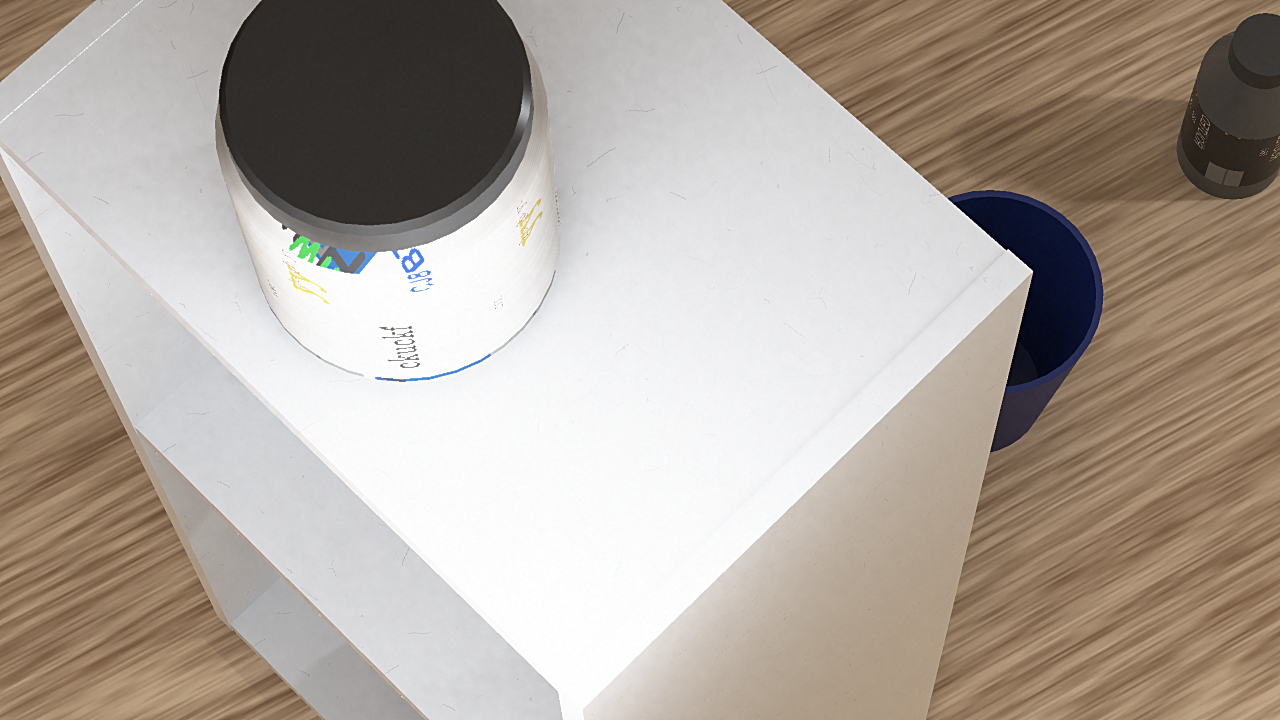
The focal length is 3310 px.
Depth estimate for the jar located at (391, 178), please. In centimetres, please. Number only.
84.0

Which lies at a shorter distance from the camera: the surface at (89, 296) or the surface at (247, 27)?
surface at (247, 27)

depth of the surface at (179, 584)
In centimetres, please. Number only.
145.9

